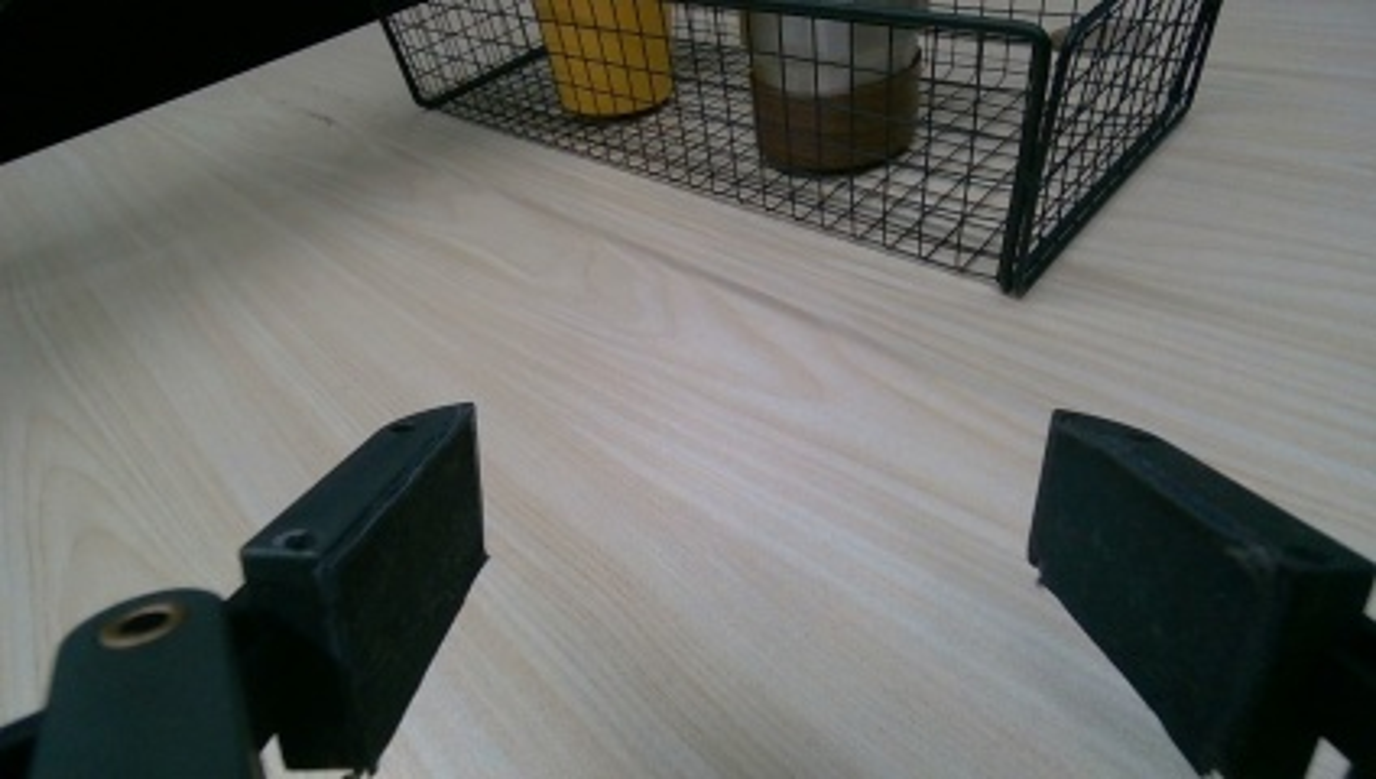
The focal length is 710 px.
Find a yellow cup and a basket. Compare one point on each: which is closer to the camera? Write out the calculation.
Yellow cup: pixel (605, 34), depth ~ 33.1 cm
Basket: pixel (910, 102), depth ~ 27.3 cm
Depths: 27.3 < 33.1
Closer to the camera: basket
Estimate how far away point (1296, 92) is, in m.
0.28
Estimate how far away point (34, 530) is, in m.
0.21
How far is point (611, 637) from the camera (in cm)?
15.8
